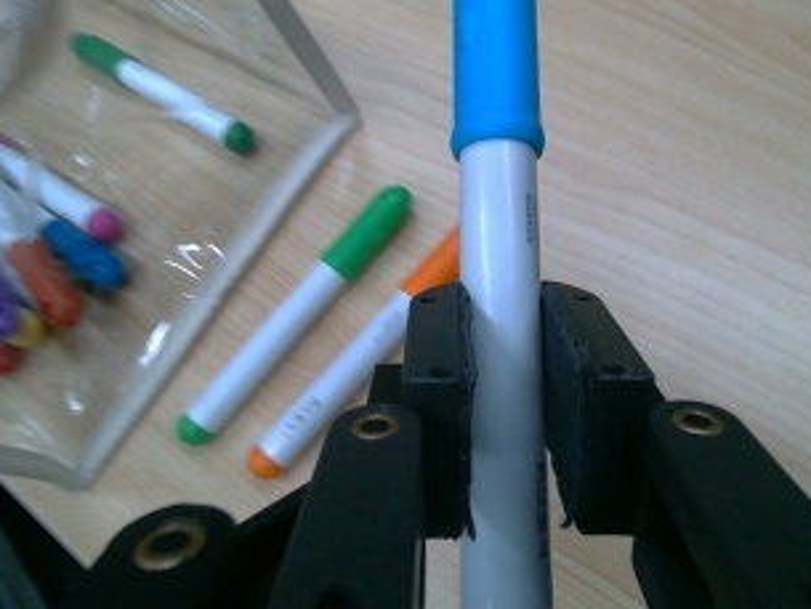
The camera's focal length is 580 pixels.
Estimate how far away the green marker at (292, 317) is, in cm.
23.4
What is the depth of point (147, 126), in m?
0.30
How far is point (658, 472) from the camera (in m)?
0.07
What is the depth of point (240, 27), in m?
0.32
